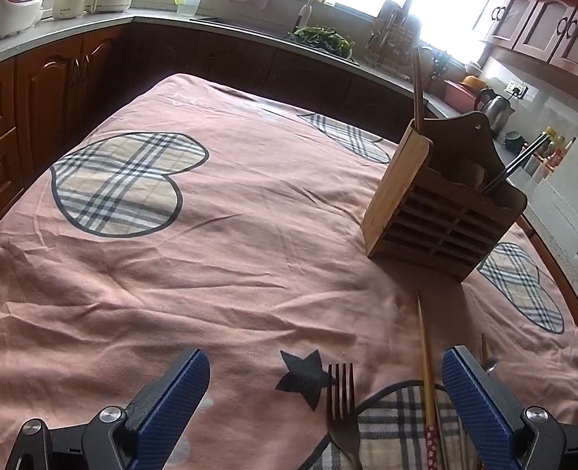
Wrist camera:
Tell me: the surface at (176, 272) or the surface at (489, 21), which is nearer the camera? The surface at (176, 272)
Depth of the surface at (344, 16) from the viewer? 1.518 meters
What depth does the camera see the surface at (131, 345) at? 0.182 meters
